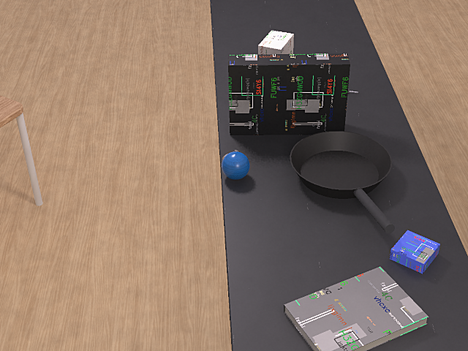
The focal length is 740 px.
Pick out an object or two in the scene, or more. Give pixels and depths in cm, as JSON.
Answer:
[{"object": "ball", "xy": [235, 165], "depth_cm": 171.5}, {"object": "pan", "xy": [343, 167], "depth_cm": 178.4}]

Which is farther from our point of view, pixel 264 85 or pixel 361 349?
pixel 264 85

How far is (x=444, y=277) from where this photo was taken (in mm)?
1487

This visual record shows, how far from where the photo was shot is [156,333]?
242.2 centimetres

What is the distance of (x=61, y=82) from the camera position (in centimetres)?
376.1

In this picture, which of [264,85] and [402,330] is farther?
[264,85]

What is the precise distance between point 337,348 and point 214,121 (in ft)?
7.28

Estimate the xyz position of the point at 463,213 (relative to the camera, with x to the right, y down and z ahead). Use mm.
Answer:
(901, 147, 2886)

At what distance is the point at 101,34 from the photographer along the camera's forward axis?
13.766ft

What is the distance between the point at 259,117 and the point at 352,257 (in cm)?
50.1

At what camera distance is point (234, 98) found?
184.4 cm

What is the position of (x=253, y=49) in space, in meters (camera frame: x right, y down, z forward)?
(0.060, -0.393, 2.295)

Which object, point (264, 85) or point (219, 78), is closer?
point (264, 85)

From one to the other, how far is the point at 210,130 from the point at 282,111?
1537mm

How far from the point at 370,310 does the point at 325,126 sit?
0.63 meters

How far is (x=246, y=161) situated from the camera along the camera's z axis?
172.9 cm

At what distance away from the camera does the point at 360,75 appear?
2151 millimetres

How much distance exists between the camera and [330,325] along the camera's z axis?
1365 millimetres
